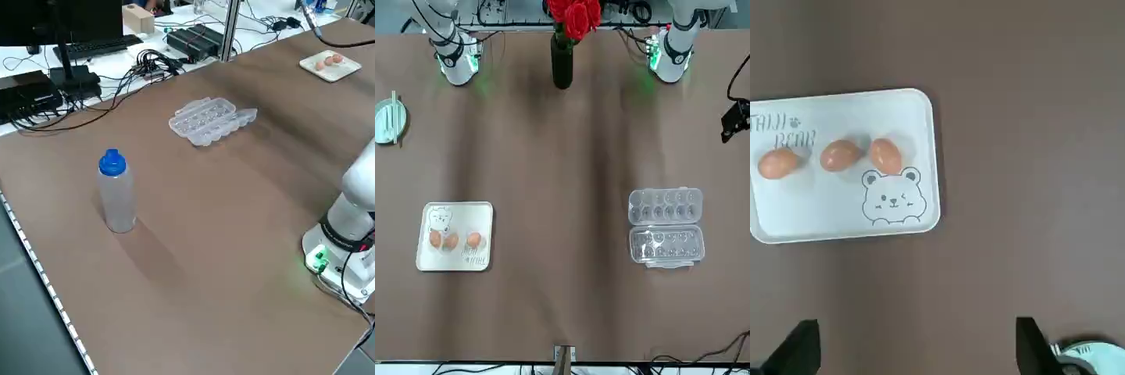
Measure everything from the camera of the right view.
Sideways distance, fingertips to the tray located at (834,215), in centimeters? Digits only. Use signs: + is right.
-15.9

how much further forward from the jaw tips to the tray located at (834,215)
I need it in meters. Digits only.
0.379

